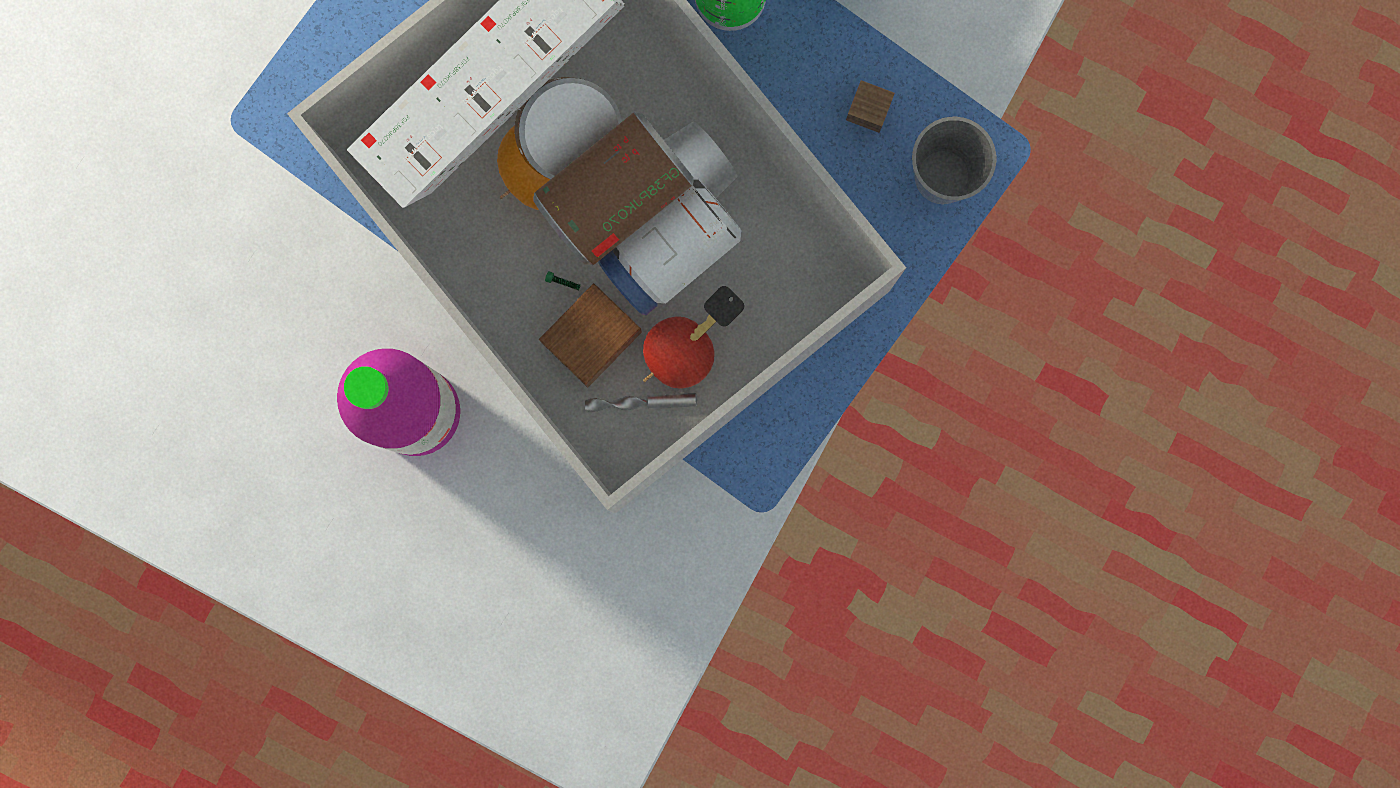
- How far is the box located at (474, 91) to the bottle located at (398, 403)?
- 0.24 meters
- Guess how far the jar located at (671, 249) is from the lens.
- 1.86 meters
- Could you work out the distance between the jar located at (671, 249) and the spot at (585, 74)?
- 0.23 meters
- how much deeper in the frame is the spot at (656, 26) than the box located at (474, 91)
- 0.28 meters
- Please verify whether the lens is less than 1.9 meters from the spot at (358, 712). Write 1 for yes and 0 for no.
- 0
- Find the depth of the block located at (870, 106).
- 1.98 meters
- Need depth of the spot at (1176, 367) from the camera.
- 2.90 meters
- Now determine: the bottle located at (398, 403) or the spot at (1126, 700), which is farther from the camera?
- the spot at (1126, 700)
